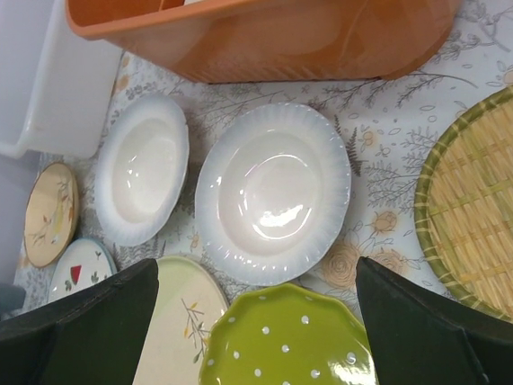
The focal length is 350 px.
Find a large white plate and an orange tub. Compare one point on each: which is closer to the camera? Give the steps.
Large white plate: pixel (274, 183), depth ≈ 37.4 cm
Orange tub: pixel (210, 40), depth ≈ 29.5 cm
Comparison: 29.5 < 37.4
Answer: orange tub
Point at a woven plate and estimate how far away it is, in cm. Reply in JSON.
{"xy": [482, 186], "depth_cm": 25.9}
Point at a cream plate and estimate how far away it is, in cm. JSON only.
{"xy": [190, 301], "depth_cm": 42.4}
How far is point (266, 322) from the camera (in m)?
0.34
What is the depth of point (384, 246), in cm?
30.7
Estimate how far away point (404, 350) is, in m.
0.10
